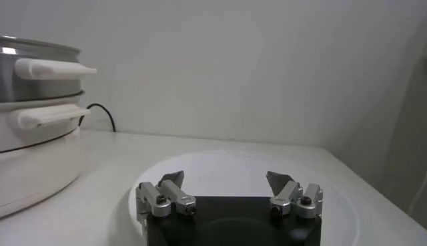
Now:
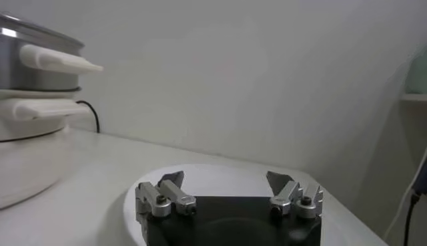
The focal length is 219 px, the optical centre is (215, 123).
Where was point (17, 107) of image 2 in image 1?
[20, 117]
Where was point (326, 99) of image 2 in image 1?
[337, 70]
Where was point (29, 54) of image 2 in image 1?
[22, 67]
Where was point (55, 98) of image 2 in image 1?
[58, 104]
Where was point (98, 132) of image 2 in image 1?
[113, 130]
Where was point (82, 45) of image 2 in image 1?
[78, 51]
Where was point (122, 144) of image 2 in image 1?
[136, 139]
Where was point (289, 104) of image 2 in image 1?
[296, 80]
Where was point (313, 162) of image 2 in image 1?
[329, 137]
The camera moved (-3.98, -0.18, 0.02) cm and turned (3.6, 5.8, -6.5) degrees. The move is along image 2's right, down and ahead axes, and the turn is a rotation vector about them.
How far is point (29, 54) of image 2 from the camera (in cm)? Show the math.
Match in image 1: (22, 67)
Lens distortion: small
With the camera's turn undone = (22, 67) rotated by (-3.6, -5.8, 6.5) degrees = (-9, 52)
Disparity in x = -9 - 29 = -38 px
Pixels from centre = -9 - 215 = -224 px
Depth = (focal length × move right - pixels from centre × move ahead) / disparity = (219 × (-3.98) - (-224) × 0.02) / (-38) = (-871.62 - (-4.48)) / (-38) = -867.14 / (-38) = 22.8 cm
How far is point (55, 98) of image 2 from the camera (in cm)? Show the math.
Match in image 1: (58, 104)
Lens distortion: small
With the camera's turn undone = (58, 104) rotated by (-3.6, -5.8, 6.5) degrees = (26, 96)
Disparity in x = 26 - 55 = -29 px
Pixels from centre = 26 - 215 = -189 px
Depth = (focal length × move right - pixels from centre × move ahead) / disparity = (219 × (-3.98) - (-189) × 0.02) / (-29) = (-871.62 - (-3.78)) / (-29) = -867.84 / (-29) = 29.9 cm
